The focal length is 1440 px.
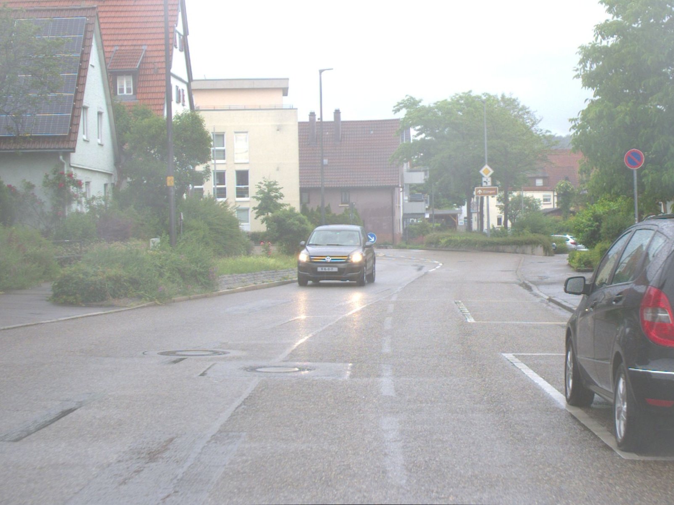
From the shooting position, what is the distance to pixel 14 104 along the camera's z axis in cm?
3731

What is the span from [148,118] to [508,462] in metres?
43.0

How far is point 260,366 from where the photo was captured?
607 inches

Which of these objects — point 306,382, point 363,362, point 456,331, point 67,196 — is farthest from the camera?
point 67,196

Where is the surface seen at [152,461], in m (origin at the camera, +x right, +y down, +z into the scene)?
(-1.21, 1.36, 9.48)

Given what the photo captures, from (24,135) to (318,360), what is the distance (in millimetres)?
30802

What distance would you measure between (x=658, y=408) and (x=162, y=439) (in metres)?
3.44

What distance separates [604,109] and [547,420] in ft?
84.3

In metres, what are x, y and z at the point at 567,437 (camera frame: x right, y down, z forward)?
(1.68, 1.34, 10.51)

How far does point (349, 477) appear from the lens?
29.0ft

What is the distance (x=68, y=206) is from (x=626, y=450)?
36904 millimetres

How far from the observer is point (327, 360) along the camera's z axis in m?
16.2

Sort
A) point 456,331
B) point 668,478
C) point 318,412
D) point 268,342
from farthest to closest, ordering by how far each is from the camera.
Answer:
1. point 456,331
2. point 268,342
3. point 318,412
4. point 668,478

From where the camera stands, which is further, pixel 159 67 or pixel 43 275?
pixel 159 67

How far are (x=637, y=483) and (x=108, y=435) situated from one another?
12.3ft

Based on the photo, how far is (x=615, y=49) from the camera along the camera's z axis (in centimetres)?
3674

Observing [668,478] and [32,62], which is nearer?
[668,478]

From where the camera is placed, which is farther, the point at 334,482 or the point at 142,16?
the point at 142,16

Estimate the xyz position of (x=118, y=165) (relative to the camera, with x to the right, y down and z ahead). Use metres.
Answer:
(-7.59, -2.99, 50.17)

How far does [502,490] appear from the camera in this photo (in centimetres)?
843

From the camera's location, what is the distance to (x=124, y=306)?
86.3ft

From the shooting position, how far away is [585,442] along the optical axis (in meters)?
10.3

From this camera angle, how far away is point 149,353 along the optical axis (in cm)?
1681
